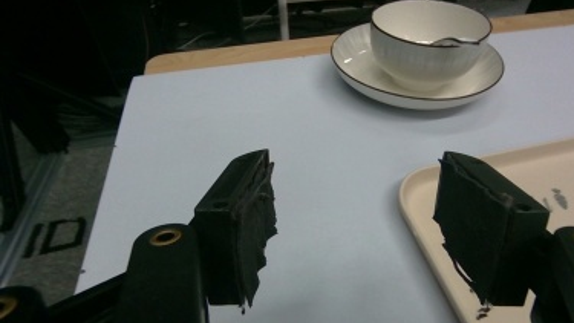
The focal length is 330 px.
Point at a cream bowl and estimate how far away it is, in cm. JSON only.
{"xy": [429, 34], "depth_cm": 36.6}
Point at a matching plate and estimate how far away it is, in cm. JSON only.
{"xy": [443, 100], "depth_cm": 29.5}
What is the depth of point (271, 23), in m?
2.085
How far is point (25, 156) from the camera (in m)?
1.199
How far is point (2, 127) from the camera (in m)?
0.972
